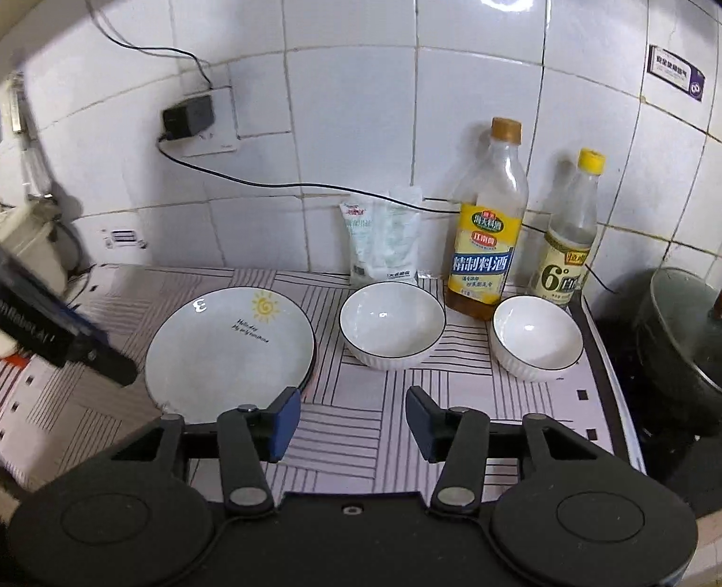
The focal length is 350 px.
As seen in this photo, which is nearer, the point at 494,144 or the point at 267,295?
the point at 494,144

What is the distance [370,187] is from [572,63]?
322mm

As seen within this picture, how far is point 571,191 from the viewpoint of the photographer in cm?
35.0

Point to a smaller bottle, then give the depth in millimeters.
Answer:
(569, 234), 362 millimeters

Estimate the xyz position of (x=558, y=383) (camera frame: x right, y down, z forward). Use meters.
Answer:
(0.247, 0.108, 0.376)

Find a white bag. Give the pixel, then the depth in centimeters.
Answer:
[385, 239], 44.3 centimeters

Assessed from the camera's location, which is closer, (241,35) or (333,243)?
(241,35)

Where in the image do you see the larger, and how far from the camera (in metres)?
(392, 324), 0.427 metres

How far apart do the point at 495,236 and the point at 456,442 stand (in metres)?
0.347

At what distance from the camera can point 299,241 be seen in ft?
1.699

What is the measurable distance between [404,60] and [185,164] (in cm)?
33.5

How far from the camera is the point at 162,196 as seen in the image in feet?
1.588

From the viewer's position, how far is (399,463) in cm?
31.2

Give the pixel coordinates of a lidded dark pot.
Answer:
(687,329)

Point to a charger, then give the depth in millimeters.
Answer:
(189, 116), 333 millimeters

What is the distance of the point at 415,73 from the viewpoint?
0.348m

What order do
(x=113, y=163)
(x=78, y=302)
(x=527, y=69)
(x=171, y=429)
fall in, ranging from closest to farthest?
1. (x=171, y=429)
2. (x=527, y=69)
3. (x=113, y=163)
4. (x=78, y=302)

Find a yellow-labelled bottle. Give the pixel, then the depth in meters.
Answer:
[489,225], 0.377 meters

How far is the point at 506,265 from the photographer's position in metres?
0.398

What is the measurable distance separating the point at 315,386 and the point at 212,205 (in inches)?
12.49

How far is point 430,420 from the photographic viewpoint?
0.098 m

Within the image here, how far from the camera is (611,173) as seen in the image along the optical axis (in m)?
0.376

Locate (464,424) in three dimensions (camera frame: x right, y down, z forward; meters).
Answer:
(0.028, 0.034, 0.085)
